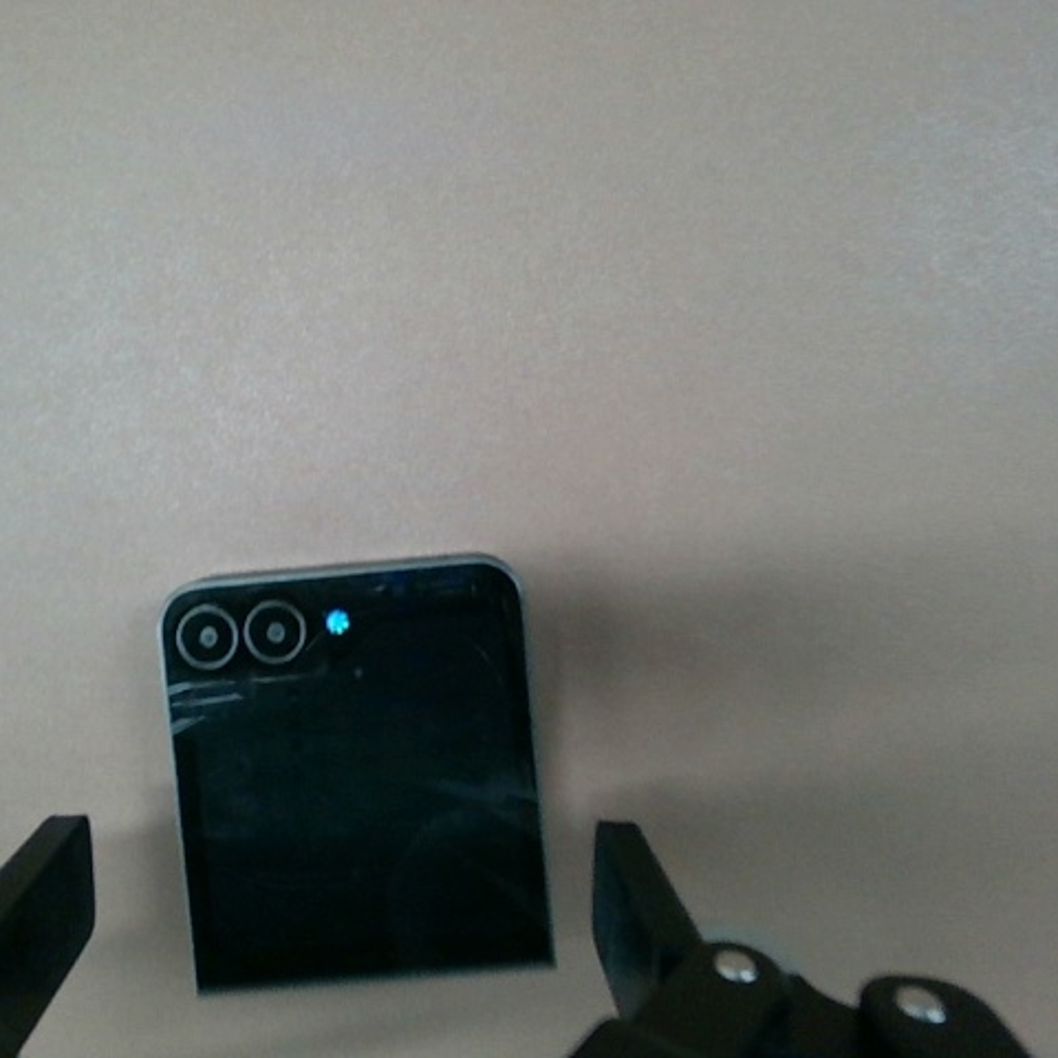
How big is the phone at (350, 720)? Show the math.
Real span ≈ 8.2 cm
Edge pixels: (337, 566), (373, 975)
Span in the image = √((373 − 337)² + (975 − 566)²) = 411 px
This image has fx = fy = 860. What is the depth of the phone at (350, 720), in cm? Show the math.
Depth = focal length × real span / span in the image = 860 × 8.2 / 411 = 17.2 cm
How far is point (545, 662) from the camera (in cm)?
17.9
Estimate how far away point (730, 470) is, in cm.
17.7
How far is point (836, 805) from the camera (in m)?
0.18
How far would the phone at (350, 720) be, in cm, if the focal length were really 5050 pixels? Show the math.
Depth = focal length × real span / span in the image = 5050 × 8.2 / 411 = 100.8 cm
